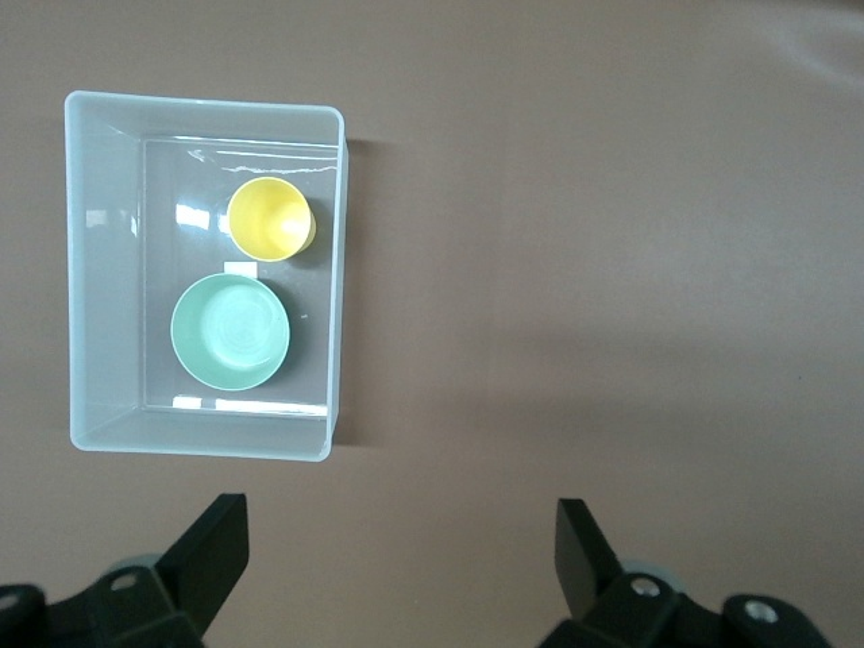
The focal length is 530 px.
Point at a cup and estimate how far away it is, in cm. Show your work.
Location: (267, 218)
Edges: (250, 181), (288, 258)
Size in pixels = √((288 − 250)² + (258 − 181)²) = 86 px
Real size ≈ 8.8 cm
Distance = focal length × real size ÷ size in pixels = 530 × 8.8 ÷ 86 = 54.2 cm
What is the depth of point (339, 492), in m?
0.59
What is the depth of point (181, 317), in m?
0.54
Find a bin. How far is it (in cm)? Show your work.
Location: (101, 270)
Edges: (196, 454), (207, 101)
Size in pixels = √((207 − 196)² + (454 − 101)²) = 353 px
Real size ≈ 31.9 cm
Distance = focal length × real size ÷ size in pixels = 530 × 31.9 ÷ 353 = 47.9 cm
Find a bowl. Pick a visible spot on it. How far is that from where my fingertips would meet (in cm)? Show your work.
Where the fingertips would meet: at (403, 527), depth ≈ 16.4 cm
Bowl: at (231, 331), depth ≈ 57.0 cm
Ahead = object depth − fingertip depth = 57.0 − 16.4 = 40.6 cm
Right of the fingertips ≈ -21.3 cm
Down from the fingertips ≈ -6.0 cm
Straight-line distance = √(ahead² + right² + down²) = √(40.6² + (-21.3)² + (-6.0)²) = 46.2 cm
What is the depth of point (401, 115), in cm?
55.3
